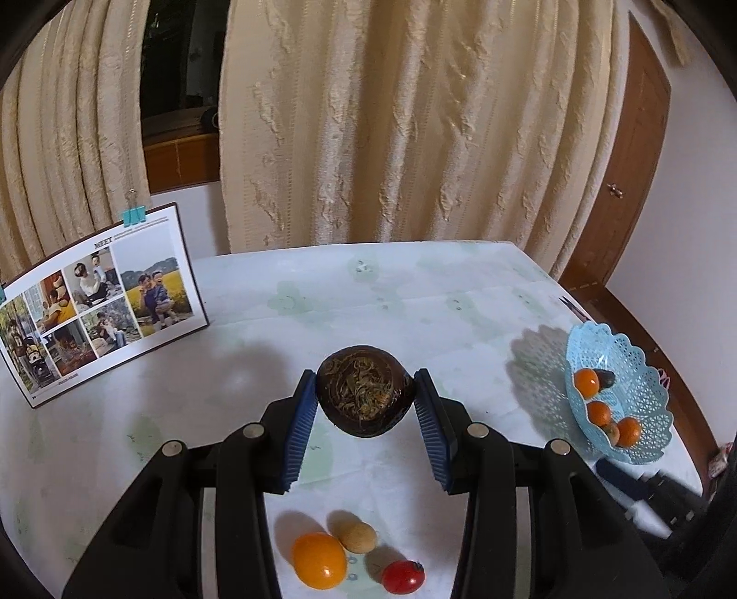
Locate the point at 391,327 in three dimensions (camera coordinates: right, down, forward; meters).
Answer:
(0.030, 0.027, 0.329)

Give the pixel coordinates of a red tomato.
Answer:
[403,575]

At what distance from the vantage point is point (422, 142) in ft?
1.923

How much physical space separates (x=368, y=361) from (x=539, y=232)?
39.41 inches

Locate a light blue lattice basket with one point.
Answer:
[645, 368]

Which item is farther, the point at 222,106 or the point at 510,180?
the point at 510,180

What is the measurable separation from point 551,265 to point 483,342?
2.744 feet

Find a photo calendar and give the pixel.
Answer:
(101, 300)

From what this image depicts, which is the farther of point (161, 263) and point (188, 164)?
point (188, 164)

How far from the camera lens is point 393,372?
11.5 cm

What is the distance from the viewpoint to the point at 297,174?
51.3cm

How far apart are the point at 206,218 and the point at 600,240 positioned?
2032mm

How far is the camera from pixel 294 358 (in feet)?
0.914

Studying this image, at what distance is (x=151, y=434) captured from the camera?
183 mm

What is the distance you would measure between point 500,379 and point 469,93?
1.842 ft

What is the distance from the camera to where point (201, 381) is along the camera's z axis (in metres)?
0.239

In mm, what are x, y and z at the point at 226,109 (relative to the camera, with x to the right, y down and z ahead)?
(-238, -333, 357)

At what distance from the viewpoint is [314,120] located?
0.428m

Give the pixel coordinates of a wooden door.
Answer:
(635,184)

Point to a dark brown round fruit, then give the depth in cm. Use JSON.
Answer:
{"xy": [362, 396], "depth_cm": 10.7}

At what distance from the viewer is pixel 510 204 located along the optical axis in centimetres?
76.2

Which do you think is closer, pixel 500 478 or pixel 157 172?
pixel 500 478

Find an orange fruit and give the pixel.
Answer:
[318,559]
